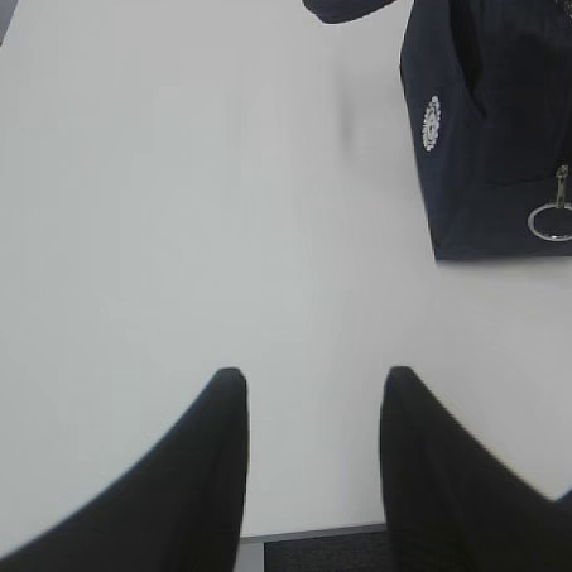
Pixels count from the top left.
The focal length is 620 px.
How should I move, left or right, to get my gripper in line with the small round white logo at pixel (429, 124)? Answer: right
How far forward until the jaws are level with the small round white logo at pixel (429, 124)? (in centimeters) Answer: 26.5
